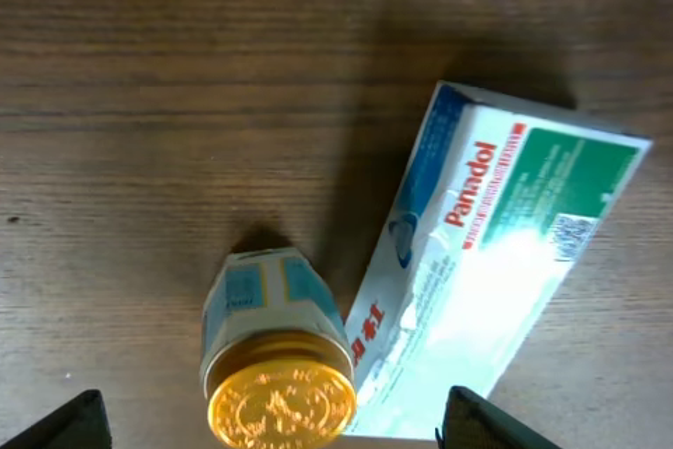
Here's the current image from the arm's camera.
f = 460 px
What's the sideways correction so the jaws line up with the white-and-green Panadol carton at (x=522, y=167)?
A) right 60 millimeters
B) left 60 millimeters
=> A
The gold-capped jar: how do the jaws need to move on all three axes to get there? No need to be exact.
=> left 0 millimeters, up 8 millimeters, forward 6 millimeters
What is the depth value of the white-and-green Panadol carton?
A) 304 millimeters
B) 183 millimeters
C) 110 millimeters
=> C
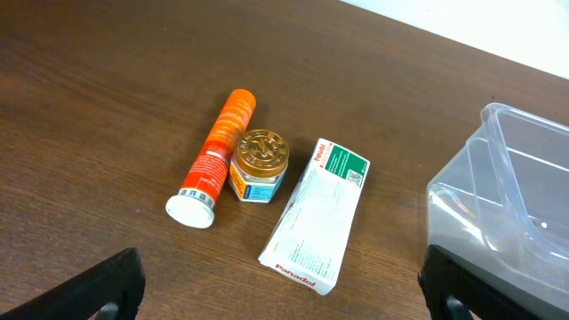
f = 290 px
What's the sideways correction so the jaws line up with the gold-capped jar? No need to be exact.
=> left 18 millimeters
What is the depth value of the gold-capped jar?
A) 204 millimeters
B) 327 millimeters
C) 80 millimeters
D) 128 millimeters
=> A
